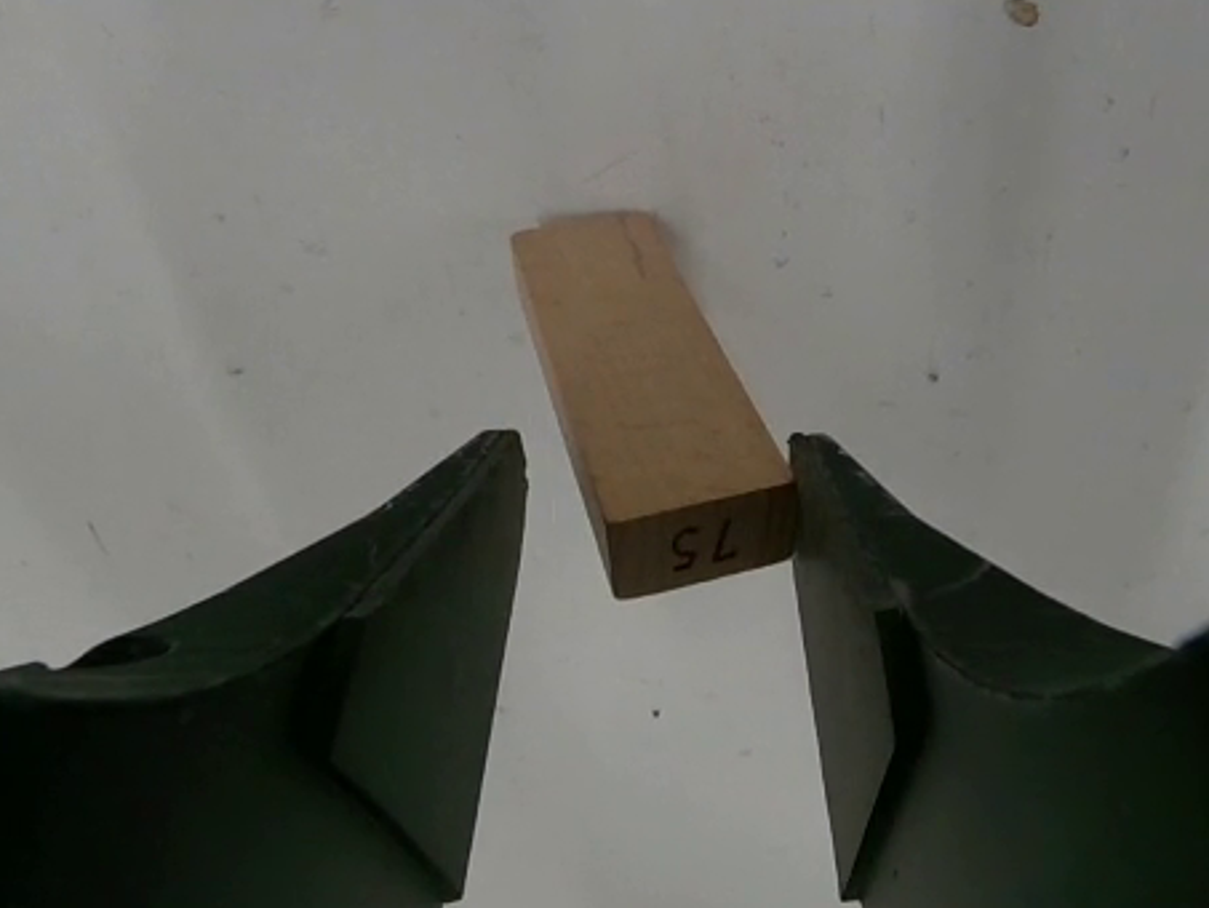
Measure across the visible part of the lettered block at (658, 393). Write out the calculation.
Real size ≈ 2.6 cm
Edges: (562, 424), (733, 370)
Apparent size = √((733 - 562)² + (424 - 370)²) = 179 px
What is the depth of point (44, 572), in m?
0.281
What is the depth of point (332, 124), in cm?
18.7
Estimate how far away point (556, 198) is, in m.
0.189
